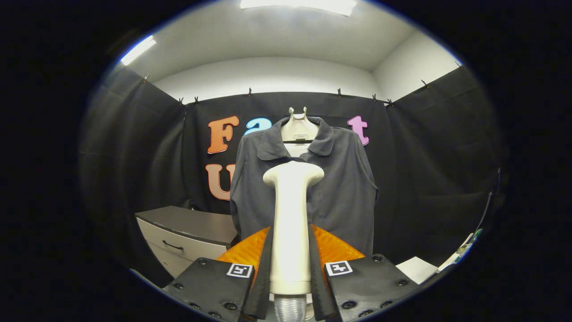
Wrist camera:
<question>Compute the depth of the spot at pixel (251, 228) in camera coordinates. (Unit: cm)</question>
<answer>~36.2 centimetres</answer>
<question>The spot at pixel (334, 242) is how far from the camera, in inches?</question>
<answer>~4.0 inches</answer>
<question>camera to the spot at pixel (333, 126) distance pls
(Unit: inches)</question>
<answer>~40.5 inches</answer>
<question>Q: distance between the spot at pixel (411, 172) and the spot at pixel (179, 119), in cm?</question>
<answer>~202.1 centimetres</answer>
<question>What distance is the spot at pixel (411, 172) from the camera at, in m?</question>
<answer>~0.849 metres</answer>
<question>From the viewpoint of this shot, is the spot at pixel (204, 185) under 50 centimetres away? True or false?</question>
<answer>false</answer>
